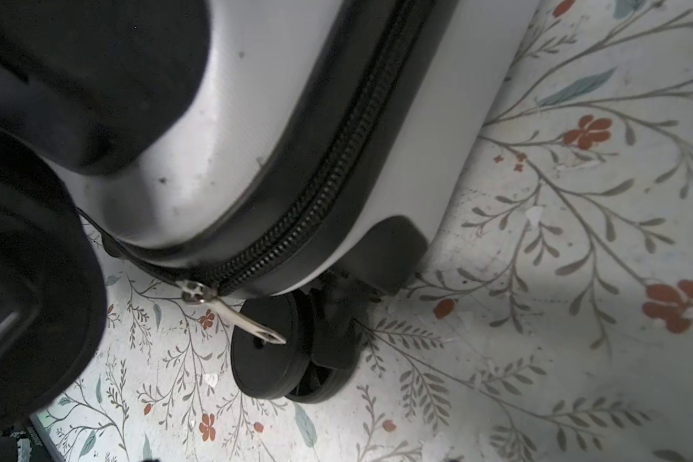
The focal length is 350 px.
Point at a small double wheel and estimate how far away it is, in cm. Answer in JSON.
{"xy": [278, 371], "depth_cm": 16.5}
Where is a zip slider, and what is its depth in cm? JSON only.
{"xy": [197, 294], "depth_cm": 11.4}
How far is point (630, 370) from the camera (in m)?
0.128
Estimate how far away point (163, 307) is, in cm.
31.9
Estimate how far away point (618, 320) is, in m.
0.134
